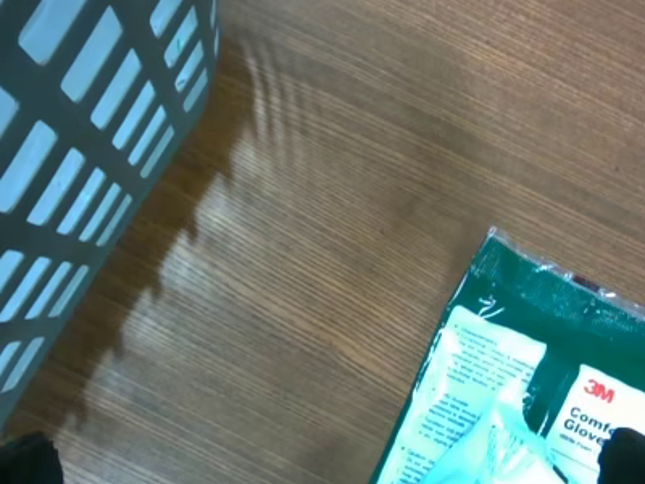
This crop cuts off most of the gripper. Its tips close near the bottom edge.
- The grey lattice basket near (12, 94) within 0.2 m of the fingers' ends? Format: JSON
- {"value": true}
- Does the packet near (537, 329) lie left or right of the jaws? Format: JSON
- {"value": "right"}
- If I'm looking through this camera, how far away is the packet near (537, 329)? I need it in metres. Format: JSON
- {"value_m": 0.273}
